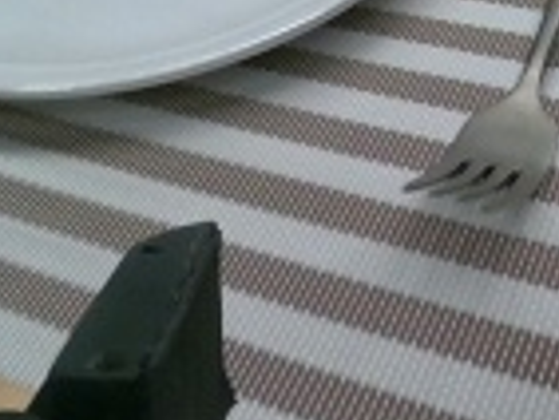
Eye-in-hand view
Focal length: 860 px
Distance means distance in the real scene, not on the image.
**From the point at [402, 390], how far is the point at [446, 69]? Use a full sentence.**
The estimated distance from the point at [446, 69] to the point at [402, 390] is 0.095 m.

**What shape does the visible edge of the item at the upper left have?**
Its visible edge is smoothly curved, like part of a circle.

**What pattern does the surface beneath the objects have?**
Brown and white stripes

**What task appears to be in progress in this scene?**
Possibly arranging a place setting

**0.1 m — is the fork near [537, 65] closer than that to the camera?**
no

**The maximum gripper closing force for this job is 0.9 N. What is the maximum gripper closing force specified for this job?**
0.9 N

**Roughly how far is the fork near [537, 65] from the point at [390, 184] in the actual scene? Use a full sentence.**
The 3D distance between the fork near [537, 65] and the point at [390, 184] comes to 0.052 m.

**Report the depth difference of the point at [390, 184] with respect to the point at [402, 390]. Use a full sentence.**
The point at [390, 184] is more remote from the camera than the point at [402, 390] by 0.036 m.

